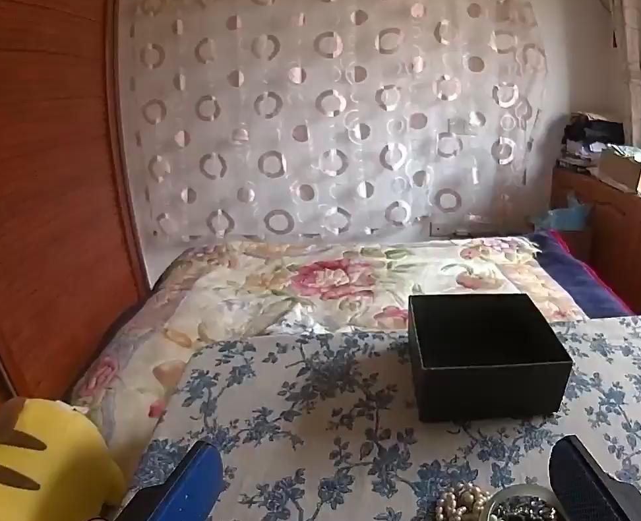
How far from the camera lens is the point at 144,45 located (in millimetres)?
1879

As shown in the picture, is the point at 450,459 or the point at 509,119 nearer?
the point at 450,459

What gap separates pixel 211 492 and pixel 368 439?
22.7 centimetres

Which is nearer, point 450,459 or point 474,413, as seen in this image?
point 450,459

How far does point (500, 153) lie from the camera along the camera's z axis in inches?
80.53

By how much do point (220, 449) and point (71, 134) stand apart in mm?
1009

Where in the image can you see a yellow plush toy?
(11,513)

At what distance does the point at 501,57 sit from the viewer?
1865 mm

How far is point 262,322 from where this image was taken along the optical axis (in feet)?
3.45

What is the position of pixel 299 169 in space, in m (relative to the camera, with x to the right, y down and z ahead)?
(-0.119, -0.485, 2.135)

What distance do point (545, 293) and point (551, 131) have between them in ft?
4.67

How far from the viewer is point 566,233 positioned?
5.660ft

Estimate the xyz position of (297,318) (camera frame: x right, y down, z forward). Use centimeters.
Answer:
(-5.8, 14.5, 101.2)

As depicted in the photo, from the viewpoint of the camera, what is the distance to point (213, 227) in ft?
7.36

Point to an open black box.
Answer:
(486, 365)

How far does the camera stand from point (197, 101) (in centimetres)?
200.2

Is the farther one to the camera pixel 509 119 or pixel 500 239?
pixel 509 119

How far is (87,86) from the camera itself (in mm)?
973

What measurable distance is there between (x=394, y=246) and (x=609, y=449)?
1.25 m
